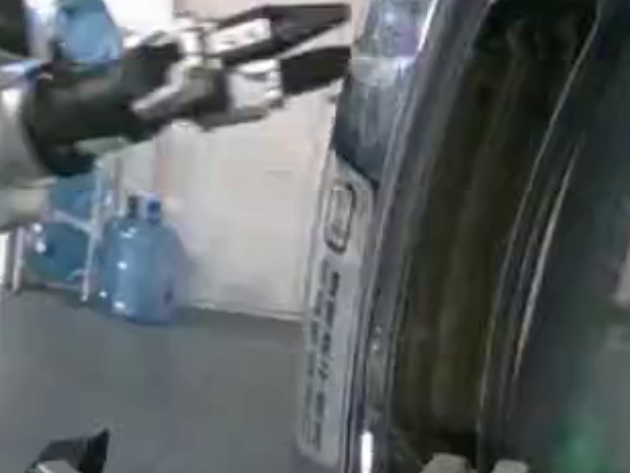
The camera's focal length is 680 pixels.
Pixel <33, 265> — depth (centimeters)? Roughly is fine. That's 359 cm.
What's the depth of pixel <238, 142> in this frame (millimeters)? About 3500 mm from the camera.
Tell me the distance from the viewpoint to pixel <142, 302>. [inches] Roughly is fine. Depth: 128 in.
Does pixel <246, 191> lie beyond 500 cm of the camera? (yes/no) No
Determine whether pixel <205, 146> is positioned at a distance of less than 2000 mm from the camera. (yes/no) No
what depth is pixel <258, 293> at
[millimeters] Somewhere near 3500 mm.
